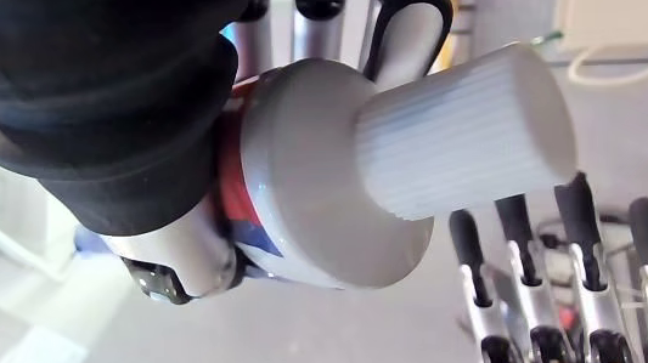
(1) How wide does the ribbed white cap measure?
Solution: 2.6 centimeters
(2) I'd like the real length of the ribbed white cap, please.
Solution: 4.1 centimeters
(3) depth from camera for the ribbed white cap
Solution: 6.5 centimeters
